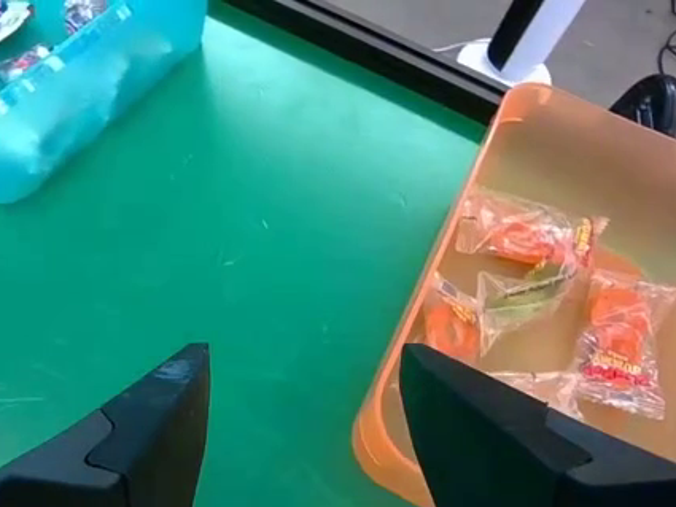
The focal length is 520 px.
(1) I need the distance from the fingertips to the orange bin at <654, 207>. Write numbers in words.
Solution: twenty-three centimetres
